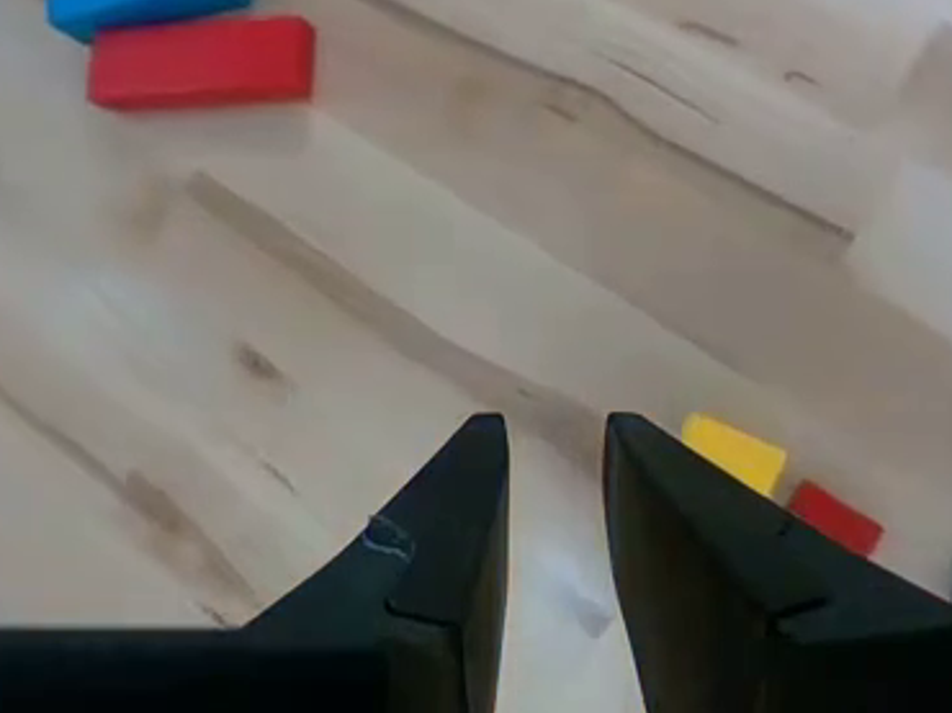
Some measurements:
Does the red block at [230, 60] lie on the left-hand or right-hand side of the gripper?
left
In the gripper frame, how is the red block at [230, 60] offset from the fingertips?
left by 0.110 m, up by 0.034 m, forward by 0.231 m
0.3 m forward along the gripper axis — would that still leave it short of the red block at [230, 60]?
no
